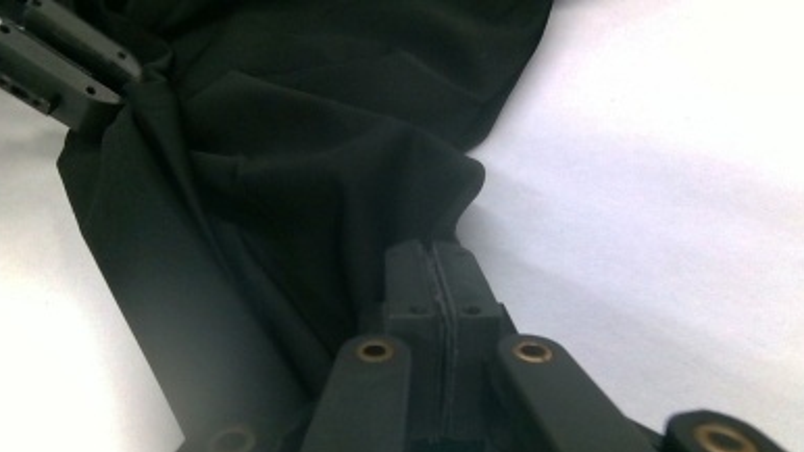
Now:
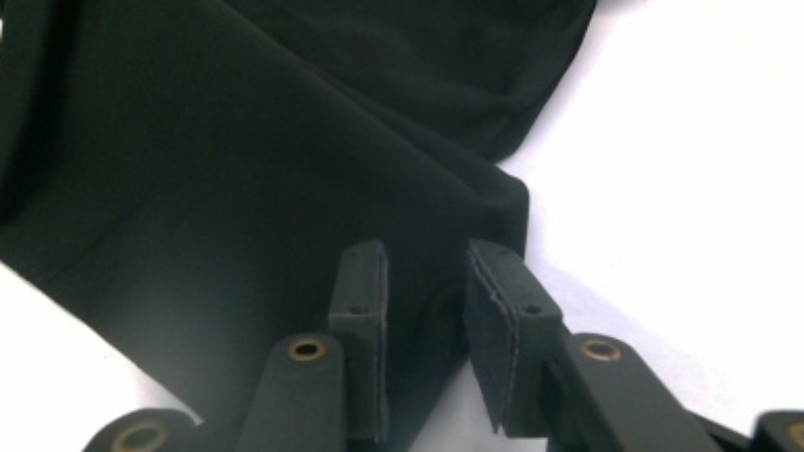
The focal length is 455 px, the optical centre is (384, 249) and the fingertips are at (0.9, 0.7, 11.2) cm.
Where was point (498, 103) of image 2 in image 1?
[467, 98]
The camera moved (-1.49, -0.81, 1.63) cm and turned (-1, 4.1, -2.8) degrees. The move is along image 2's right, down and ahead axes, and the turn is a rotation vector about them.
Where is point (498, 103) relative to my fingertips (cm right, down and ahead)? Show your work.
Same point in image 1: (467, 98)
Lens distortion: small
Without the rotation = (467, 98) rotated by (1, -4.1, 2.8) degrees = (442, 94)
Shift in x = 442 − 498 = -56 px
Pixels from centre = 442 − 384 = 58 px
Depth = (focal length × move right − pixels from centre × move ahead) / shift = (455 × (-1.49) − 58 × 1.63) / (-56) = (-677.95 − 94.54) / (-56) = -772.49 / (-56) = 13.8 cm
Right of the camera = (x − centre x) × depth / focal length = (498 − 384) × 13.8 / 455 = 3.5 cm
Down from the camera = (y − centre y) × depth / focal length = (103 − 249) × 13.8 / 455 = -4.4 cm
Offset = (right, down, depth) − fingertips = (3.5, -4.4, 13.8) − (0.9, 0.7, 11.2) = (2.6, -5.1, 2.6) cm
If I closed now, would that point be between the fingertips? no
